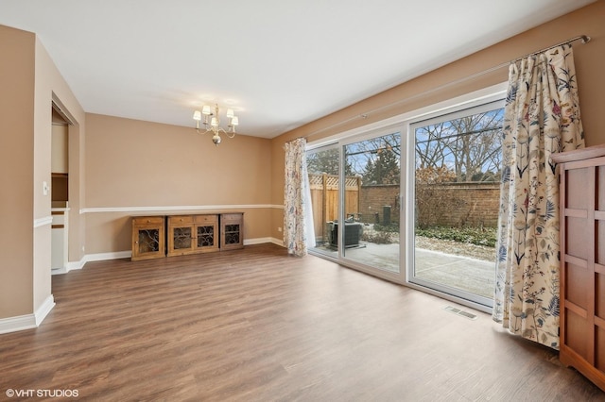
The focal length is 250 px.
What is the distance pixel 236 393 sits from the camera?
1515 millimetres

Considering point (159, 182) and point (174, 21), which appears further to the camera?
point (159, 182)

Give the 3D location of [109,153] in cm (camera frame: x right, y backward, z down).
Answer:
(-354, -464, -87)

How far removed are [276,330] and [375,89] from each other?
10.2 feet

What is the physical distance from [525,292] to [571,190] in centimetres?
86

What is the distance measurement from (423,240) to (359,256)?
45.8 inches

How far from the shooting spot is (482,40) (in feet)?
7.66

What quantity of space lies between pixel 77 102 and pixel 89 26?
231 cm

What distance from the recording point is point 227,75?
3.08 metres

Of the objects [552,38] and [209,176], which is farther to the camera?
[209,176]

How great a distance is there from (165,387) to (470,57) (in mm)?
3757

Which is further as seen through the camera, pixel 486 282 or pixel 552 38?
pixel 486 282

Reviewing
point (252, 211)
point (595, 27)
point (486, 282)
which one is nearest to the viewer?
point (595, 27)

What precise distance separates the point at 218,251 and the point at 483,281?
177 inches

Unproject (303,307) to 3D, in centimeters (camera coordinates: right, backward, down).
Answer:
(1, -268, 112)

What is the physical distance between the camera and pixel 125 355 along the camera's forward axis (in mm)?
1860

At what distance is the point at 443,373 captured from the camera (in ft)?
5.55

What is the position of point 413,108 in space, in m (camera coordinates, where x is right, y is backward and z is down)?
(1.35, -3.09, -1.13)

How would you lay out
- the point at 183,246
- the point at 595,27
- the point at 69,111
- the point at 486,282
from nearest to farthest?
the point at 595,27, the point at 486,282, the point at 69,111, the point at 183,246

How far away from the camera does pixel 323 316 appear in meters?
2.48

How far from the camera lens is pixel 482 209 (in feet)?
8.79

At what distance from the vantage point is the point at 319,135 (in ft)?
15.6

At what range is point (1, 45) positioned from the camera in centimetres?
220
